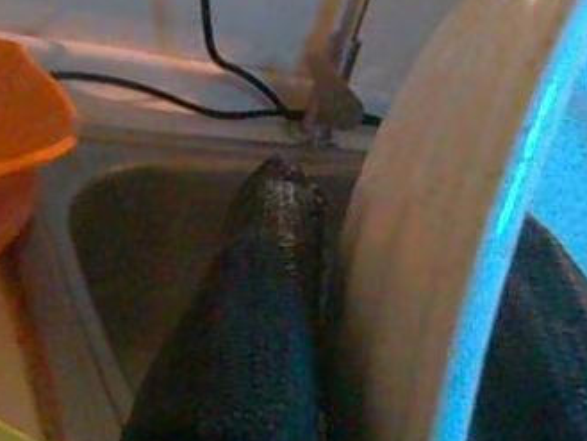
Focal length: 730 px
Estimate, in the real 3D scene, the distance from the point at (x=41, y=307) to the point at (x=254, y=118). [millimetres] Just the number.
Answer:
305
the camera and the point at (x=41, y=307) less than 130 mm apart? (yes/no)
Answer:
No
depth from camera for the point at (x=343, y=108)
[millimetres] Just the number.
Answer:
542
distance from camera to the point at (x=429, y=318) in millimetres? Just the number.
Answer:
61
